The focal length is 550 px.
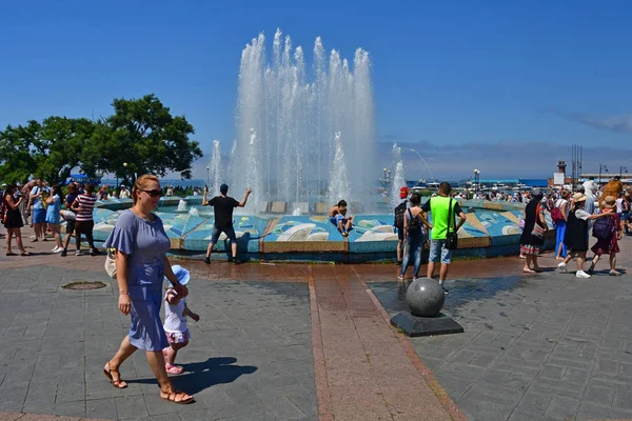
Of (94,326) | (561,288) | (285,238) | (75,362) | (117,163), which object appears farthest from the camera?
(117,163)

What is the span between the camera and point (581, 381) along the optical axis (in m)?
4.56

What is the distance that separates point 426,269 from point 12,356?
6.94 metres

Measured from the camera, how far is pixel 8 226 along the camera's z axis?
37.1ft

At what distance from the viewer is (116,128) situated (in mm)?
47531

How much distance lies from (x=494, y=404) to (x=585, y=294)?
4.64 metres

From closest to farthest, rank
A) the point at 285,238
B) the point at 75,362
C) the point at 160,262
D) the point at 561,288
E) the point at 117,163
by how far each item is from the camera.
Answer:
the point at 160,262
the point at 75,362
the point at 561,288
the point at 285,238
the point at 117,163

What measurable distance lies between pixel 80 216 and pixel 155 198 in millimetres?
7939

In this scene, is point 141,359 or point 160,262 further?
point 141,359

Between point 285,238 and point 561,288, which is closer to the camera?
point 561,288

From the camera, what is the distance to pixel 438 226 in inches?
309

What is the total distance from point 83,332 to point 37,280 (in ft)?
11.5

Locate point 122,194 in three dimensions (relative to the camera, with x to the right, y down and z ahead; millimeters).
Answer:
(-9062, -765, 25734)

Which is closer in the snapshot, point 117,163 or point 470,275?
point 470,275

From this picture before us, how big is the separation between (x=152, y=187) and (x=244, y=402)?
172 cm

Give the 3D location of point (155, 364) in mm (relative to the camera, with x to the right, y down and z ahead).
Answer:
(-1160, 1114, 3963)

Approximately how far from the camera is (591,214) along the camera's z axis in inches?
394

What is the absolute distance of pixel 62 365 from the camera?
4.78 meters

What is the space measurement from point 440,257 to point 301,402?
450 cm

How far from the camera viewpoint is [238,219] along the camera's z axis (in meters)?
11.5

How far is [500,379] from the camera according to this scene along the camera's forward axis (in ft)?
15.0

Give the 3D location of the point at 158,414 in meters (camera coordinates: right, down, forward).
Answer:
(-1.10, 1.43, 3.84)

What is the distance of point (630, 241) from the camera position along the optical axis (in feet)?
50.4
